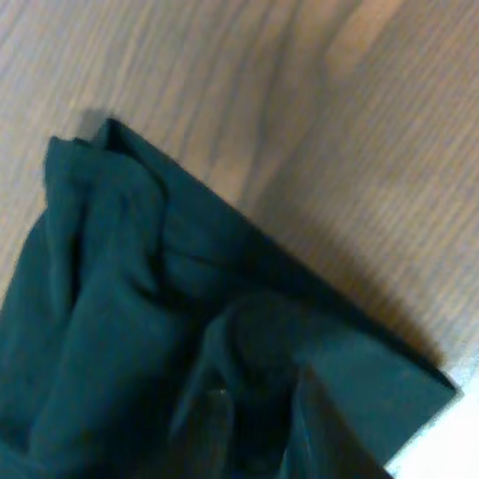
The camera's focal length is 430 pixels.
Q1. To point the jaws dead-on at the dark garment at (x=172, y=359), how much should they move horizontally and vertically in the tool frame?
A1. Left: 2.0 inches, down: 3.3 inches.

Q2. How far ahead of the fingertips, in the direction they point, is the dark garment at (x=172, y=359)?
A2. About 4.4 inches.

